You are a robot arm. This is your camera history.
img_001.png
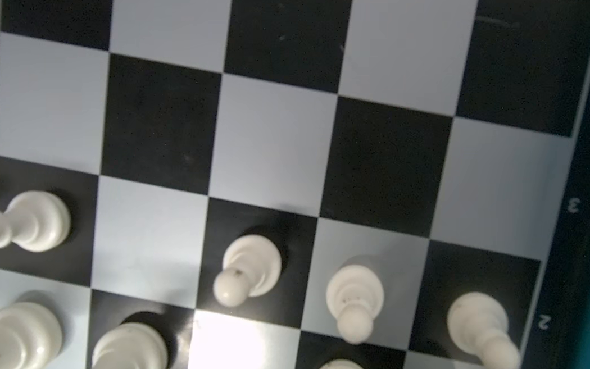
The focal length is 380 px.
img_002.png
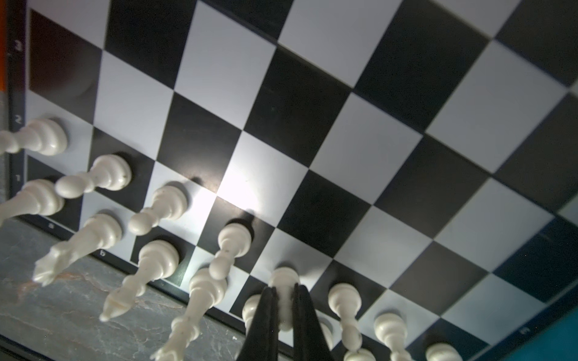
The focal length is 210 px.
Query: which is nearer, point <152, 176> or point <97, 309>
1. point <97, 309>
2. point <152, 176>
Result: 2
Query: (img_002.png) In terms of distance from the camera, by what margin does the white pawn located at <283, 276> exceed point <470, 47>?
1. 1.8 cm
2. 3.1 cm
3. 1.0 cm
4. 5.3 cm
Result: 2
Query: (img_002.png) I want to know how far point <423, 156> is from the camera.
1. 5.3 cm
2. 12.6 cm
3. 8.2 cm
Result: 3
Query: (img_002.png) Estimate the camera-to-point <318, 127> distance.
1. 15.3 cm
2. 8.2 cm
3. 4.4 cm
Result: 2
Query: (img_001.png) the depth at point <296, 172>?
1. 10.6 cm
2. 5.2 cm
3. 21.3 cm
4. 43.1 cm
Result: 1
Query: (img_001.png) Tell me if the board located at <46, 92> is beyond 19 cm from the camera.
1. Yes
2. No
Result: 2
